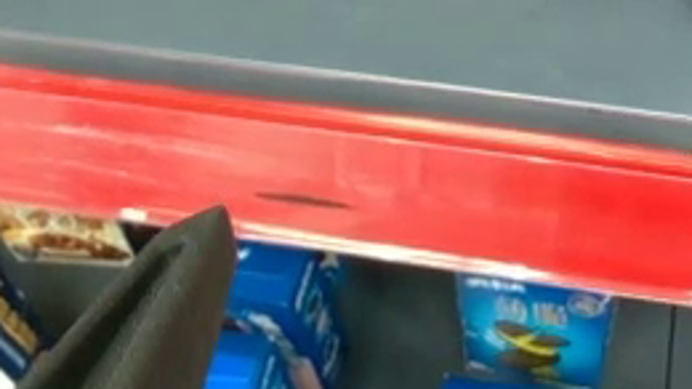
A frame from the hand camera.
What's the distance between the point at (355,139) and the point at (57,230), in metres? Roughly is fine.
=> 0.54 m.
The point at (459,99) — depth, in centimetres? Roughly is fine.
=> 22 cm.
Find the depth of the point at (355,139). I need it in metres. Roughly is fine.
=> 0.22 m.
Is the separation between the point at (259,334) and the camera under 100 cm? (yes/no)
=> Yes.
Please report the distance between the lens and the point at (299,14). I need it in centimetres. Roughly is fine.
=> 25 cm.
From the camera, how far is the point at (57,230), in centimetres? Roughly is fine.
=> 71 cm.
